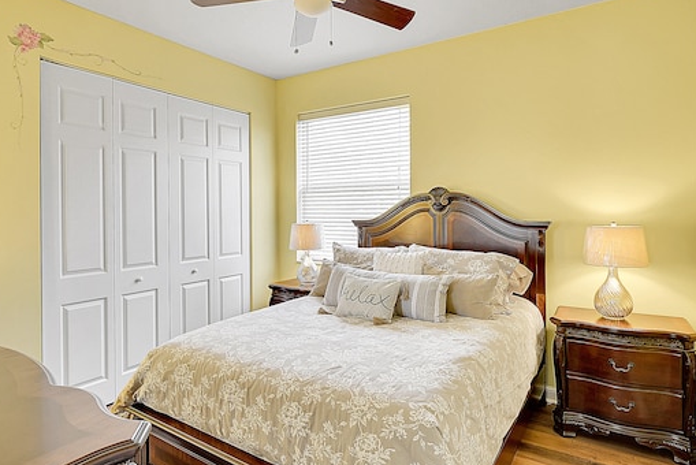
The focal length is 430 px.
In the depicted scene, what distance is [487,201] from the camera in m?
3.34

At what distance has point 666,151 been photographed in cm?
269

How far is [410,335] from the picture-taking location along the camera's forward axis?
2220mm

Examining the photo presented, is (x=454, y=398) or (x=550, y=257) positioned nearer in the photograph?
(x=454, y=398)

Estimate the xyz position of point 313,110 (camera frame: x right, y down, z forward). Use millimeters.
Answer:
(-343, -1245, 4264)

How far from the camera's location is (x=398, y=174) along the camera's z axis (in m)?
3.82

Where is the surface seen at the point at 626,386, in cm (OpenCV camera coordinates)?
(161, 88, 247)

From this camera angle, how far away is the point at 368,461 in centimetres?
145

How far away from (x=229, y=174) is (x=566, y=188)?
2907mm

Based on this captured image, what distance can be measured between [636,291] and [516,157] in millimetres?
1214

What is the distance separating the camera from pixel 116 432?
0.86 meters

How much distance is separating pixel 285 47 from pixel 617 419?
3.58m

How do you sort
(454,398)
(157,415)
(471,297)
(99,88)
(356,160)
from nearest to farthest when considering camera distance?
(454,398)
(157,415)
(471,297)
(99,88)
(356,160)

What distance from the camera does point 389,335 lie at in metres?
2.22

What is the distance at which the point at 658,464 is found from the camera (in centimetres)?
236

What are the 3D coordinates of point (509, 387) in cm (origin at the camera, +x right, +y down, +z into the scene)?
(80, 76, 212)

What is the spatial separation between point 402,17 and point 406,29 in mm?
1162

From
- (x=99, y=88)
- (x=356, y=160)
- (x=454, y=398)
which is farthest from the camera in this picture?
(x=356, y=160)

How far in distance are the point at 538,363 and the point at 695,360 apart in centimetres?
85

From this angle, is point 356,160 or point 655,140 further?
point 356,160

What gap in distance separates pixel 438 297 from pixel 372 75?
2297 mm

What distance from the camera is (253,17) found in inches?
120

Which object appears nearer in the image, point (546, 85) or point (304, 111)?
point (546, 85)
